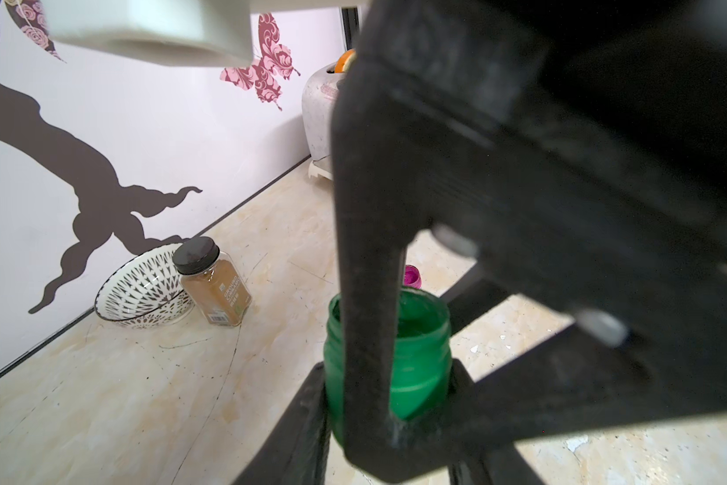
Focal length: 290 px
Sorting the image centre and the lid by x descending, which comes first, the object or the centre?
Options: the object | the centre
Answer: the centre
Sweeping sideways from the photo's centre, which direction gets you to the edge without ever passing the spice bottle at (211,282), left or right?
Options: left | right
Answer: right
